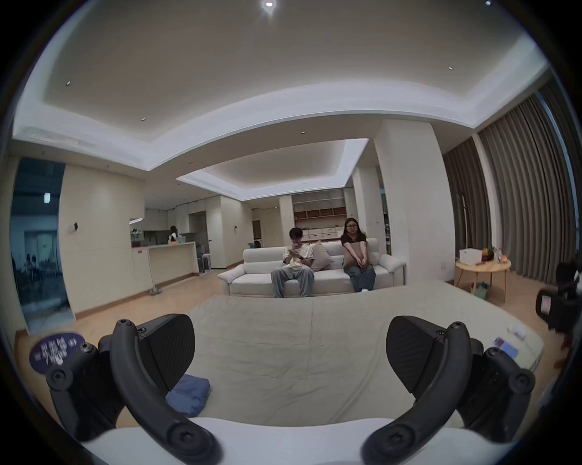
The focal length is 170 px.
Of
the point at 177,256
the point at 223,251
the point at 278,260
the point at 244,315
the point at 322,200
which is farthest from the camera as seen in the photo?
the point at 322,200

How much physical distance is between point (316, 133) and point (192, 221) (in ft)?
17.180

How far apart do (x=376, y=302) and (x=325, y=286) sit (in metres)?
1.135

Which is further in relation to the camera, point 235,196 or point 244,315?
point 235,196

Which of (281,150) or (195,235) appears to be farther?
(195,235)

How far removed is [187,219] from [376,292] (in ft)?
20.206

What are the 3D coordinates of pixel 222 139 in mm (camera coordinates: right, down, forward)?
(-957, -1311, 2038)

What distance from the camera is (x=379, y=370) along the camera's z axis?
42.0cm

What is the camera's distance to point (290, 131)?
2120mm

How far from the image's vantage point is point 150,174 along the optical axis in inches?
97.99

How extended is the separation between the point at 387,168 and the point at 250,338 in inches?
99.54

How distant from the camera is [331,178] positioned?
215.50 inches

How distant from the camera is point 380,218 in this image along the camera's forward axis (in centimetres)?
371.6

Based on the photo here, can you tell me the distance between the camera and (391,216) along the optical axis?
7.273 feet

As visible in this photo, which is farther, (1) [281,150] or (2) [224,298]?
(1) [281,150]

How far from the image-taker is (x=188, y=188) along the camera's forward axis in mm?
3887

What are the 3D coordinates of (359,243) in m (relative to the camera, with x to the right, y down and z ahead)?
(0.966, 0.146, 2.331)

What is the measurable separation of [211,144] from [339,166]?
3.453 metres

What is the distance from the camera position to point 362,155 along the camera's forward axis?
3.047m

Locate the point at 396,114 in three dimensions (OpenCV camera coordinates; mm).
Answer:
(1368, -1559, 1617)

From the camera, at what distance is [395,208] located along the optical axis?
2.053m

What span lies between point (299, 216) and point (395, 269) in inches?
177.65

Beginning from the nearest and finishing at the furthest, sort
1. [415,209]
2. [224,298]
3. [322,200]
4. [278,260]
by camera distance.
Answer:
[224,298]
[415,209]
[278,260]
[322,200]
